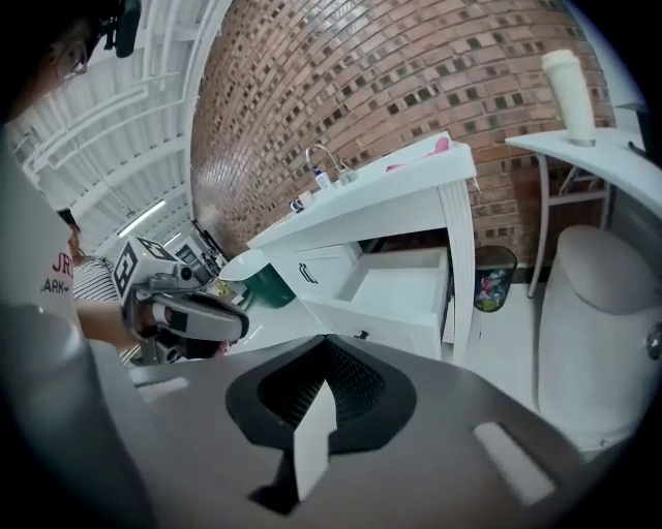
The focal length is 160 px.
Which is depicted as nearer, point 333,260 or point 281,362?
point 281,362

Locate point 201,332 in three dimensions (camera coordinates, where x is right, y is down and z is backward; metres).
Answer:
(-0.127, 0.073, -0.120)

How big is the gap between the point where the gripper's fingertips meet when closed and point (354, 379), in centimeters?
4.1

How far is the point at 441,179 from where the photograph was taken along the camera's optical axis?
20.5cm

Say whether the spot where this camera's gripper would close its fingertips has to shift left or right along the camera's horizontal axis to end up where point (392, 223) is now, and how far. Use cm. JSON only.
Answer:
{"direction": "right", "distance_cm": 15.0}

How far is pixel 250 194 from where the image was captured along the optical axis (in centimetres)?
158.0

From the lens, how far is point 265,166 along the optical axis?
1217 mm

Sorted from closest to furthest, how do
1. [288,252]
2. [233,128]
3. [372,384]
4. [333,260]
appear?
[372,384] < [333,260] < [288,252] < [233,128]

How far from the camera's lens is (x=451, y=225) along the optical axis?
0.851 feet

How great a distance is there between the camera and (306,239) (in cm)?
57.2

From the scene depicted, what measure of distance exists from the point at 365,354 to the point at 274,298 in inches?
64.91

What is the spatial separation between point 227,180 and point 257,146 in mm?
888

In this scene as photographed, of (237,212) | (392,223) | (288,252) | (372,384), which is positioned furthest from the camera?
(237,212)

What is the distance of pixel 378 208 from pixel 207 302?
0.350 meters

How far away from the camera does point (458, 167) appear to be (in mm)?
178

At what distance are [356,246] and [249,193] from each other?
1.624 metres

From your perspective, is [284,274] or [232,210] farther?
[232,210]

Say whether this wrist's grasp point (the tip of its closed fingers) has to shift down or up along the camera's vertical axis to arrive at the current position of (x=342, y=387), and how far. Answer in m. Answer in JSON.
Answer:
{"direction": "down", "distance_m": 0.028}

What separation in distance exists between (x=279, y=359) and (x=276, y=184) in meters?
1.468

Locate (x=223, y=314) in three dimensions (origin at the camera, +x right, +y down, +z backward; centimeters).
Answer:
(-10.4, 5.5, -13.2)

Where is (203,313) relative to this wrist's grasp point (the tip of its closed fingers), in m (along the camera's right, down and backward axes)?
(-0.113, -0.001, -0.013)

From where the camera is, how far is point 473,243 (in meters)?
0.249

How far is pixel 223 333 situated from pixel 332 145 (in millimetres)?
1051

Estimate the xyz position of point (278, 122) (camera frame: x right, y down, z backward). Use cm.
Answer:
(-36.6, -97.6, -88.2)

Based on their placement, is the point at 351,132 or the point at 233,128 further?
the point at 233,128

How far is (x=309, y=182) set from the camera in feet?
3.595

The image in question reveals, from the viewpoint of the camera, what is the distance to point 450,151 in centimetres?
17.5
